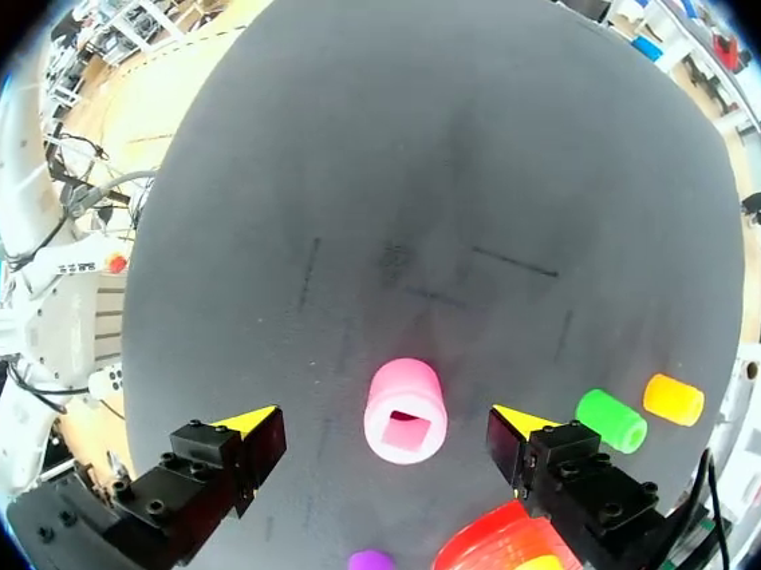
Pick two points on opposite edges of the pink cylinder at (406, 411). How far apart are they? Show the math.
True size ≈ 3.4 cm
Edge pixels: (366, 411), (445, 411)
Size in pixels = 445 − 366 = 79 px
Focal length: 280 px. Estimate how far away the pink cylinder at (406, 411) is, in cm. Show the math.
Depth = focal length × true size / size in pixels = 280 × 3.4 / 79 = 12.1 cm
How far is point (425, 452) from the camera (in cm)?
11.8
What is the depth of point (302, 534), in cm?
17.6
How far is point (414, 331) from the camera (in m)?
0.158
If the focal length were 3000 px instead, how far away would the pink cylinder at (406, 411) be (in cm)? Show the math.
Depth = focal length × true size / size in pixels = 3000 × 3.4 / 79 = 129.1 cm
